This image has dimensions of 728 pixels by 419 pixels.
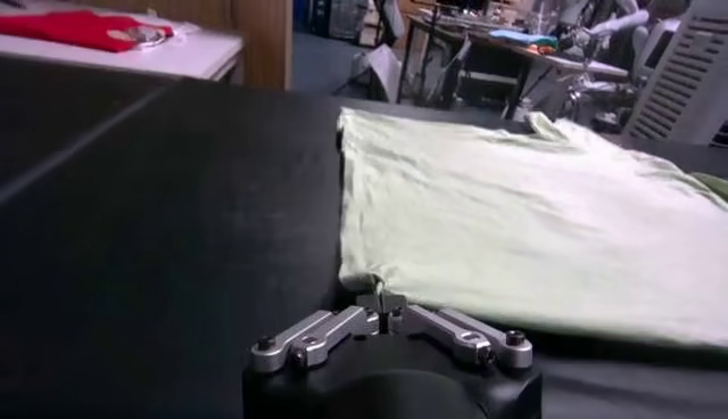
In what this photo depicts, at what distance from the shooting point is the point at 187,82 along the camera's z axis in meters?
0.62

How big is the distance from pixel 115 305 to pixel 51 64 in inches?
22.68

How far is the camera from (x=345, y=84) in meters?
3.64

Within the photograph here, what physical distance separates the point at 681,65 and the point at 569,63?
0.38m

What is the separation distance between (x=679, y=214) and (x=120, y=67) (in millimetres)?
865

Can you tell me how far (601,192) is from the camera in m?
0.48

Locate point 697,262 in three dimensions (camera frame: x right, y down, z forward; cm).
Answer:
(33.5, 5.1, 37.1)

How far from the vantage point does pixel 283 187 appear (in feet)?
1.27

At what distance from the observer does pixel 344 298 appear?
27.9 cm

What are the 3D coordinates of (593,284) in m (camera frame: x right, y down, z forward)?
(0.195, 0.062, 0.316)

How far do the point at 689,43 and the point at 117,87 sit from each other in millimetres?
1711

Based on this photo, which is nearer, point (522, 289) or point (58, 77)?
point (522, 289)

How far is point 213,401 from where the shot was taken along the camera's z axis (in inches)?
7.75

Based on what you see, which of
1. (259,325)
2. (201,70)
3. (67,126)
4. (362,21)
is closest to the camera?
(259,325)

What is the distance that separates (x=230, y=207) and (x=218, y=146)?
5.25 inches

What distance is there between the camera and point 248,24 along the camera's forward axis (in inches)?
46.48

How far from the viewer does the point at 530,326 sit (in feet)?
0.88

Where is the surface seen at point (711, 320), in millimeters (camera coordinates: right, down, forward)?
(279, 88, 298)

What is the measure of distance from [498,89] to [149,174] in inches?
159.91

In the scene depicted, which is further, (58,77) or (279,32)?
(279,32)

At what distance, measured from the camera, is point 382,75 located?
3.23 meters

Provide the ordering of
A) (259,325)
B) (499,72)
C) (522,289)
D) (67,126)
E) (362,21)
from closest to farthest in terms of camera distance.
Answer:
(259,325) < (522,289) < (67,126) < (499,72) < (362,21)
